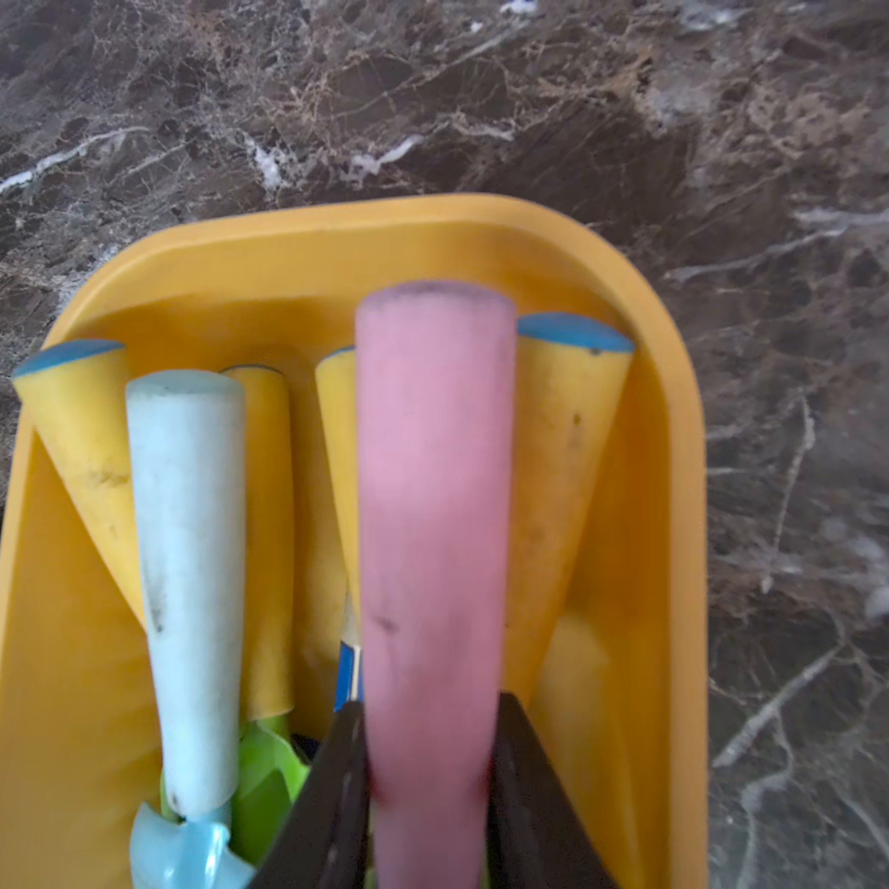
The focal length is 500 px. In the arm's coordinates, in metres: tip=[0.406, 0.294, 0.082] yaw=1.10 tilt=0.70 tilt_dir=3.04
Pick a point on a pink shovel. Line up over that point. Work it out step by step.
Pink shovel: at (436, 501)
Going straight down, the gripper lands at: (421, 730)
Offset right in the picture ~ 0.012 m
Offset up in the picture ~ 0.039 m
Picture right, in the arm's axes = (cos(yaw), sin(yaw)) = (cos(1.10), sin(1.10)) = (0.454, 0.891)
Picture up, in the arm's axes = (-sin(yaw), cos(yaw)) = (-0.891, 0.454)
Move = offset right * picture right + offset up * picture up = 0.012 * (0.454, 0.891) + 0.039 * (-0.891, 0.454) = (-0.029, 0.028) m
New position = tip + move = (0.406, 0.294) + (-0.029, 0.028) = (0.377, 0.322) m
Length of the move = sqrt((-0.029)**2 + 0.028**2) = 0.040 m
Already lined up (within 0.02 m)? 0.040 >= 0.02, so no
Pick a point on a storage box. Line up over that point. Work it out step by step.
Storage box: at (684, 461)
Going straight down, the gripper lands at: (421, 730)
Offset right in the picture ~ 0.048 m
Offset up in the picture ~ 0.046 m
Picture right, in the arm's axes = (cos(yaw), sin(yaw)) = (cos(1.10), sin(1.10)) = (0.454, 0.891)
Picture up, in the arm's axes = (-sin(yaw), cos(yaw)) = (-0.891, 0.454)
Move = offset right * picture right + offset up * picture up = 0.048 * (0.454, 0.891) + 0.046 * (-0.891, 0.454) = (-0.019, 0.064) m
New position = tip + move = (0.406, 0.294) + (-0.019, 0.064) = (0.387, 0.358) m
Length of the move = sqrt((-0.019)**2 + 0.064**2) = 0.067 m
Already lined up (within 0.02 m)? 0.067 >= 0.02, so no
